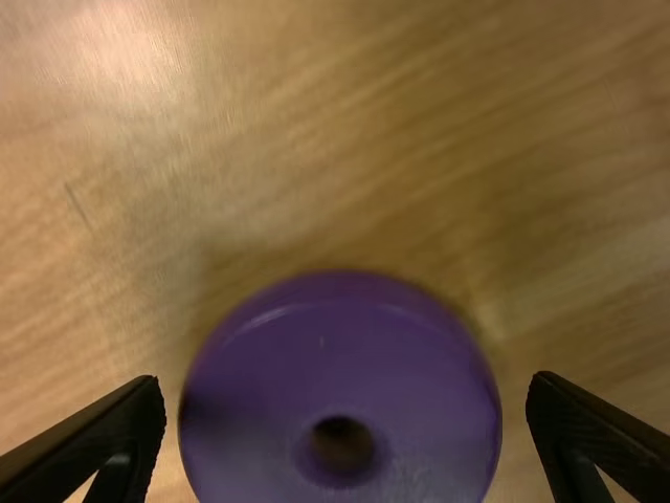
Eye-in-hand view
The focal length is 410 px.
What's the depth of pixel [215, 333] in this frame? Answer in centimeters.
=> Looks like 9.2 cm.
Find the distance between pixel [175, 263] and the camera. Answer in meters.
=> Around 0.103 m.
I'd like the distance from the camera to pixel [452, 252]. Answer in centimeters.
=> 10.2 cm.
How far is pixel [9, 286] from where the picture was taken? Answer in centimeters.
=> That's 10.6 cm.
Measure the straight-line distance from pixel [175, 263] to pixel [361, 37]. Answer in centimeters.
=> I get 7.0 cm.
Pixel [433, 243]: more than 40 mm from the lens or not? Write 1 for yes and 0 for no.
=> 1
